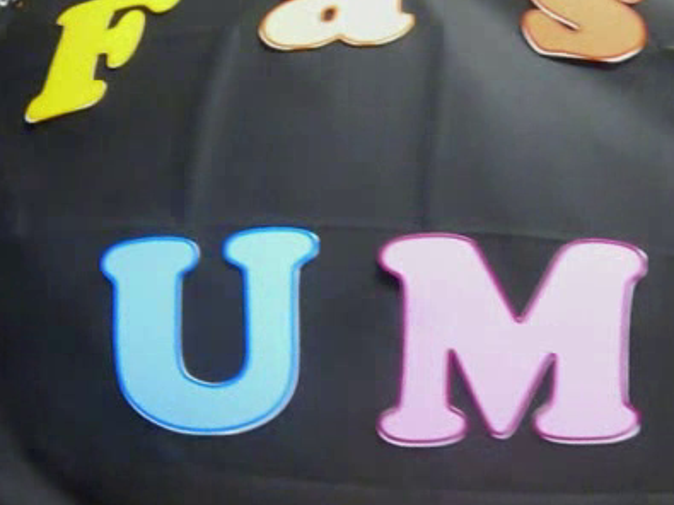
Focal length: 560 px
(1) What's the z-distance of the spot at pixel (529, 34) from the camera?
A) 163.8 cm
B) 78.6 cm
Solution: B
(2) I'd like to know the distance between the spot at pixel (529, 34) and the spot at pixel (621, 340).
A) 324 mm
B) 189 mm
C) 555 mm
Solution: C
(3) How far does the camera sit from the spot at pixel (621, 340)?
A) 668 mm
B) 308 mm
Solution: A
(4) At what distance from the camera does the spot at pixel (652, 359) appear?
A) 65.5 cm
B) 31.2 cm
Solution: A
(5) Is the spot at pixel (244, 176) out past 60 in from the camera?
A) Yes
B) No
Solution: B
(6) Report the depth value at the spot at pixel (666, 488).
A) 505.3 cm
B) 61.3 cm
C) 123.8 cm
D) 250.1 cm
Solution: B
